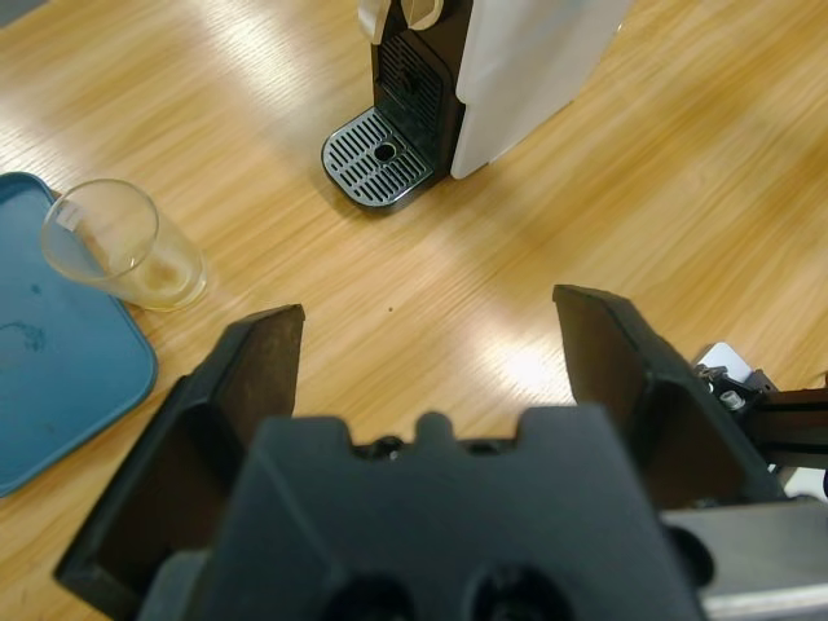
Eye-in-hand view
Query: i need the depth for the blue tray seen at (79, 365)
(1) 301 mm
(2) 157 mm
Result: (1)
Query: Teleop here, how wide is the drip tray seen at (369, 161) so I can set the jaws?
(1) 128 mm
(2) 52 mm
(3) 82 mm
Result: (3)
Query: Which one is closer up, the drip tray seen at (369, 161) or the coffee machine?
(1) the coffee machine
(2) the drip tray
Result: (1)
